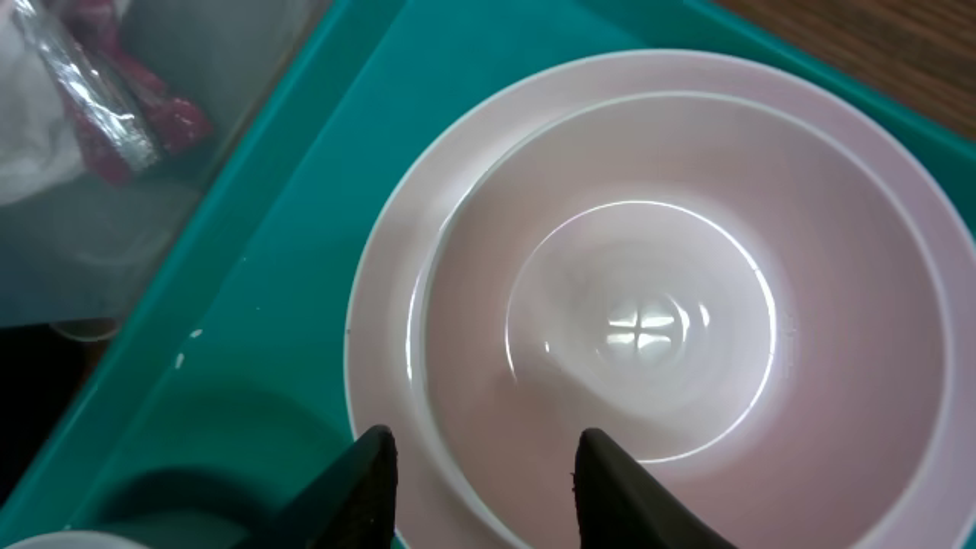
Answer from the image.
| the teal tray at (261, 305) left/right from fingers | left: 85 millimetres |
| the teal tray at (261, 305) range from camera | 187 millimetres |
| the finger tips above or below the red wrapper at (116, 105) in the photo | below |
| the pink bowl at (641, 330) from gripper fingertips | 90 millimetres |
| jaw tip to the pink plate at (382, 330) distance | 80 millimetres |
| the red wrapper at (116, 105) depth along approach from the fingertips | 104 millimetres |
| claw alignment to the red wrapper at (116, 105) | left: 127 millimetres; up: 53 millimetres |
